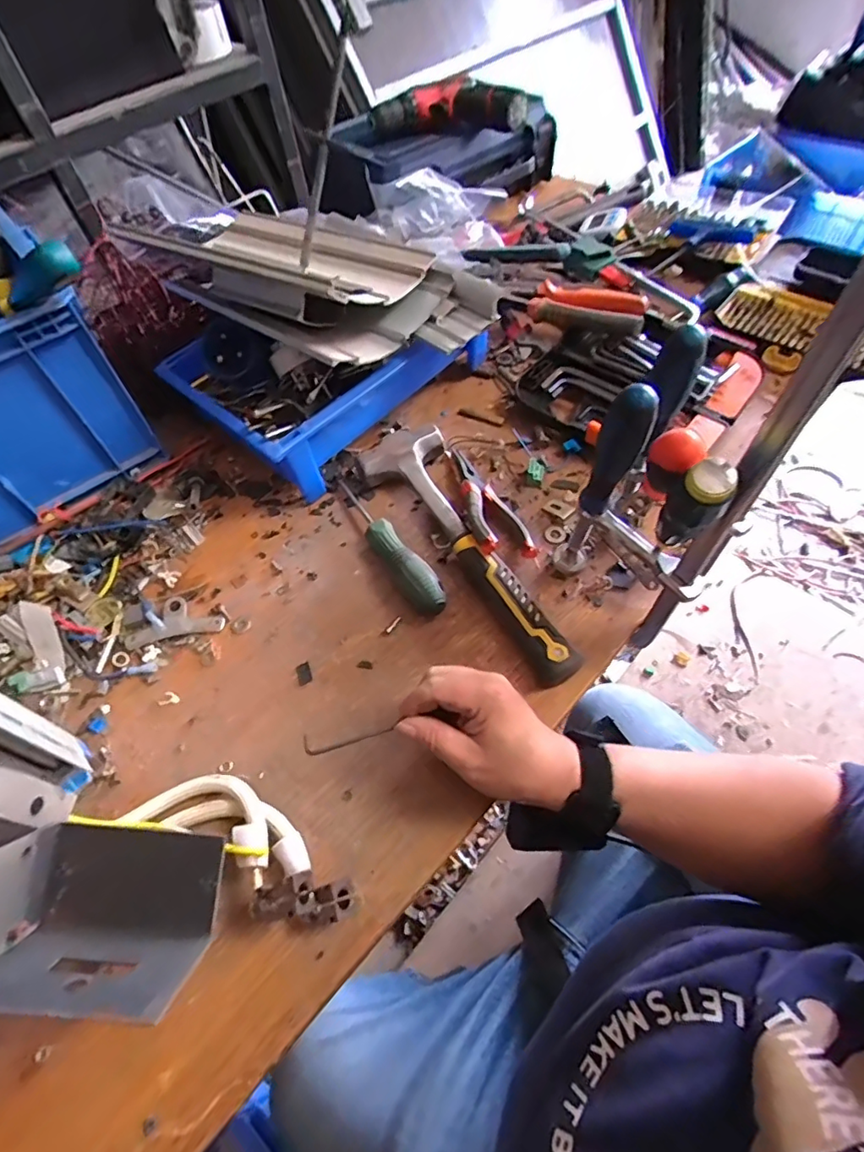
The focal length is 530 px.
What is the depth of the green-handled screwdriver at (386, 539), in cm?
50.5
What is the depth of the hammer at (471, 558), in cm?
50.0
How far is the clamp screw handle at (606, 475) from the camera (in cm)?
41.9
